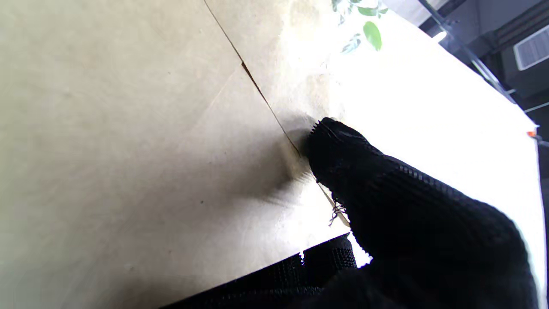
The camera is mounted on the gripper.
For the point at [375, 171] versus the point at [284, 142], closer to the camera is the point at [375, 171].
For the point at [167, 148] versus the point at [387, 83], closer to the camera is the point at [167, 148].
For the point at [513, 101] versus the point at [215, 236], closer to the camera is the point at [215, 236].
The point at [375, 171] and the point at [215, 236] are 0.056 metres apart.
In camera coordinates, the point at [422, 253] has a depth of 0.054 metres.
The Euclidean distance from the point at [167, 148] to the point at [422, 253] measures 0.077 metres.
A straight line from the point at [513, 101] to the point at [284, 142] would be 1.294 metres long.
